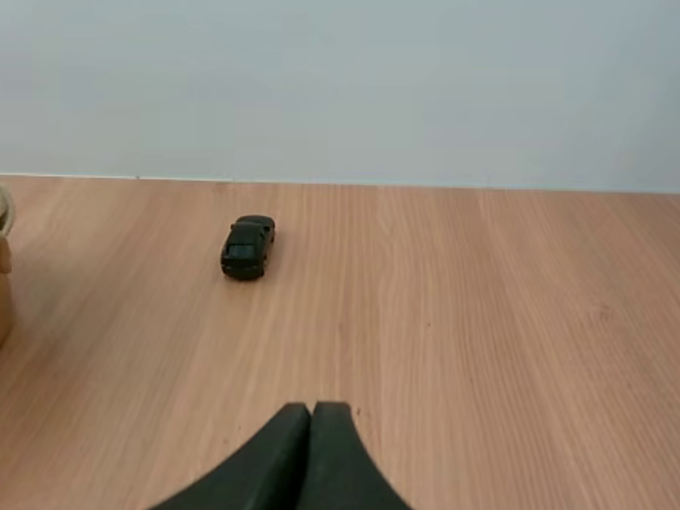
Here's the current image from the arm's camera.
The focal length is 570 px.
Can you tell how far point (423, 24) is from the camera?
A) 82.1 centimeters
B) 42.0 centimeters
C) 160.4 centimeters
B
Guess how far point (435, 469) is from the lens.
A) 7.8 centimeters
B) 14.0 centimeters
C) 25.3 centimeters
C
does point (458, 429) exceed 50 centimeters in distance from the camera
A) Yes
B) No
B
How far back from the lens is point (160, 327)?
A) 33.7 centimeters
B) 63.3 centimeters
A
Along the viewing direction, how far away is point (466, 50)?
A) 87.1 centimeters
B) 42.8 centimeters
B
